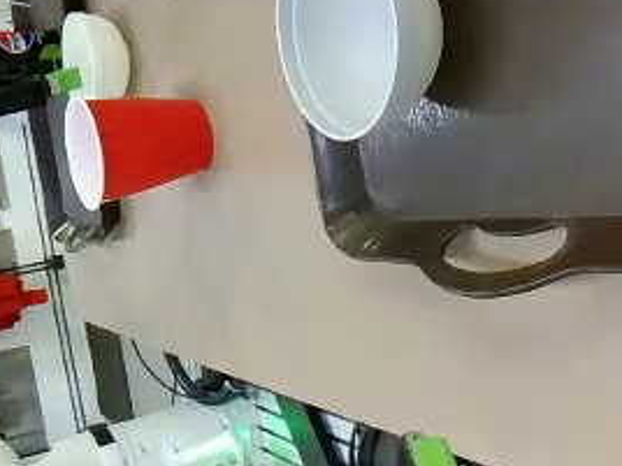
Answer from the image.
Is the spot at (56, 416) out past 3.1 m from the camera? Return a boolean.

True

What's the camera's distance to the spot at (553, 346)? A rough figure will do. Answer in a sentence.

The camera is separated from the spot at (553, 346) by 0.41 m.

Estimate the camera's range to the spot at (488, 307). A rough figure will do. Answer in a sentence.

The camera is separated from the spot at (488, 307) by 0.45 m.

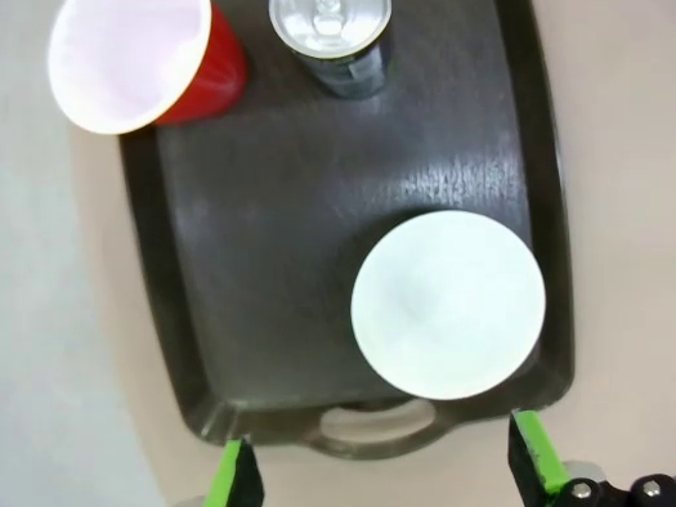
Is the spot at (662, 417) out past 0.2 m from the camera? Return a boolean.

True

What's the camera's distance to the spot at (377, 73)? A rough figure will do. Answer in a sentence.

The camera is separated from the spot at (377, 73) by 0.25 m.

Estimate the camera's range to the spot at (272, 143). A rough figure will do. Answer in a sentence.

The camera is separated from the spot at (272, 143) by 0.30 m.

